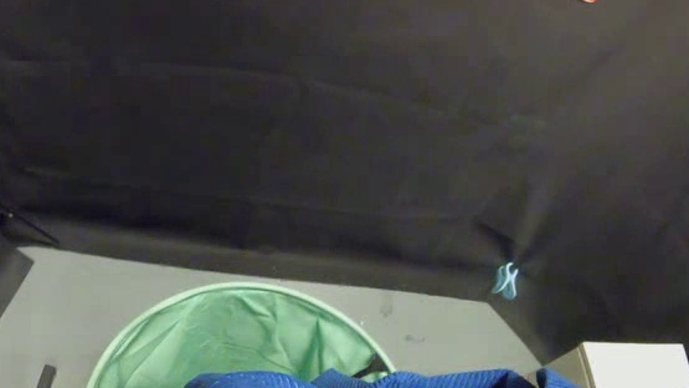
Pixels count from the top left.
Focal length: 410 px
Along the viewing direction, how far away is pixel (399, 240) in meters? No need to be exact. About 0.95 meters from the camera.
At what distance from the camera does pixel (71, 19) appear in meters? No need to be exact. It's about 0.46 meters away.
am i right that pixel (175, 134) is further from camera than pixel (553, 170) Nope.
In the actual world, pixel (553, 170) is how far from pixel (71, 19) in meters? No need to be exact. ~0.97 meters
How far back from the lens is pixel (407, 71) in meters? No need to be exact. Roughly 0.64 meters.
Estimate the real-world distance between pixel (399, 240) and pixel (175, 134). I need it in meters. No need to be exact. It comes to 0.57 meters.
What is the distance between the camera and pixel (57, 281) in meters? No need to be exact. Its depth is about 0.75 meters.
